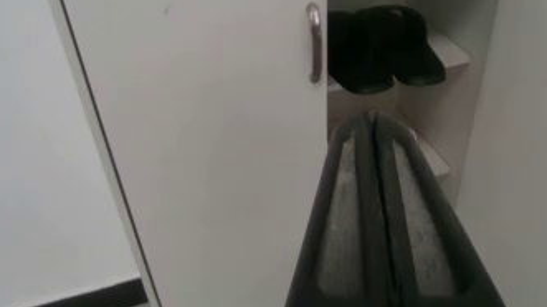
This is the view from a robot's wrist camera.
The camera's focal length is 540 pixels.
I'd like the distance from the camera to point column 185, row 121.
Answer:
558 millimetres
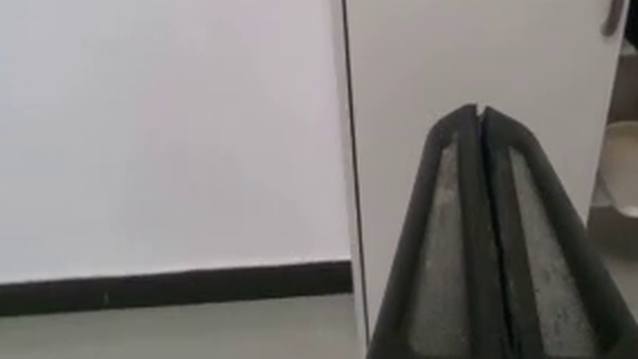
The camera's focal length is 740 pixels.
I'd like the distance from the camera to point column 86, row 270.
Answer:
1171 millimetres
